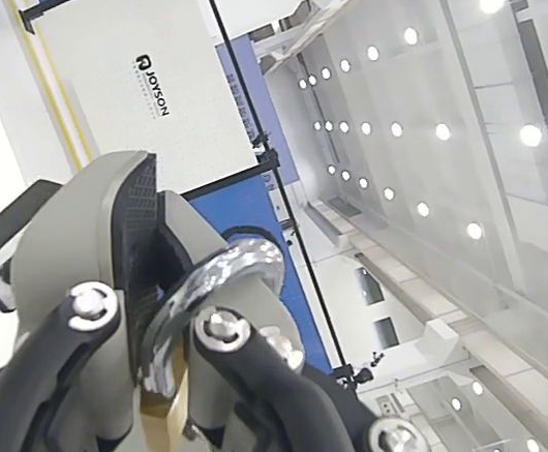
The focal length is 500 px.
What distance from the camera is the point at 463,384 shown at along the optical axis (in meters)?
8.490

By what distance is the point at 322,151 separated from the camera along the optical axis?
32.133 ft

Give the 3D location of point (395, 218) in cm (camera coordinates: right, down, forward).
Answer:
(223.5, -14.6, 991.6)

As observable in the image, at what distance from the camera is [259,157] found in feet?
10.730

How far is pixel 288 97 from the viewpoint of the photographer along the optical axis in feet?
31.098

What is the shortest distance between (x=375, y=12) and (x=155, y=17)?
6.393 m

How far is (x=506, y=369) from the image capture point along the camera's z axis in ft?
26.340

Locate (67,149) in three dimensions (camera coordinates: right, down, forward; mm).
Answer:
(-1319, -494, 3013)

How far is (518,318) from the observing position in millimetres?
8458

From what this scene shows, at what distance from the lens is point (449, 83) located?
7.822 meters

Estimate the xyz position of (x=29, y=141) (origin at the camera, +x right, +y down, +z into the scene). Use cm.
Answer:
(-126.4, -44.2, 238.9)

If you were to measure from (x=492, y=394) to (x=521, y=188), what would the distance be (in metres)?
3.205

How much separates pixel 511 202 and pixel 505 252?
95.5 cm

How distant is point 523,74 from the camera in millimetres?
6862

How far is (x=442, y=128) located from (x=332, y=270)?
2.814m

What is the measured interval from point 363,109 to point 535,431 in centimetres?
579.5

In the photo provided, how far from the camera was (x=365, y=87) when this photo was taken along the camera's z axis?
956.1 cm
